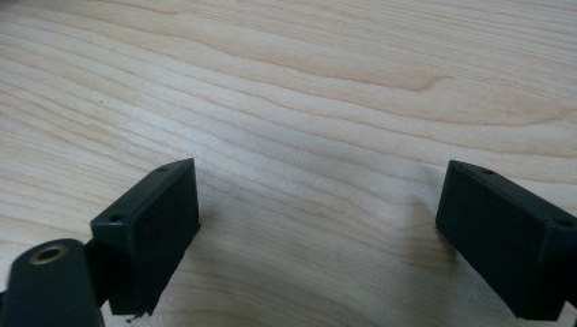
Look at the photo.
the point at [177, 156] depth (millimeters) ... 113
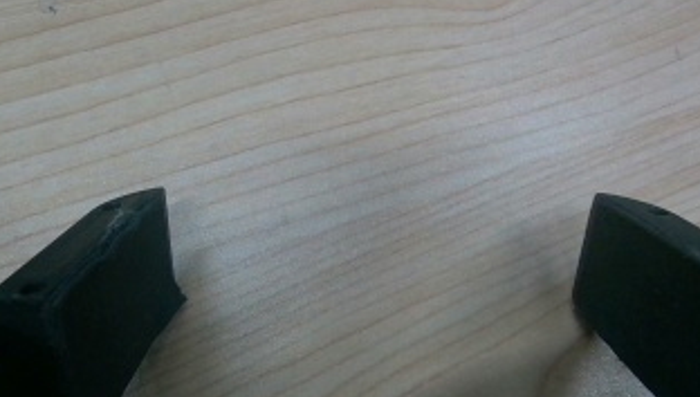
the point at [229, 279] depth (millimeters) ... 102
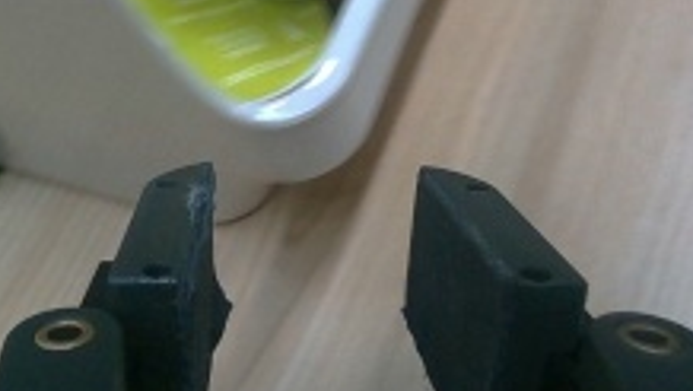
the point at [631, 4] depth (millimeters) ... 181
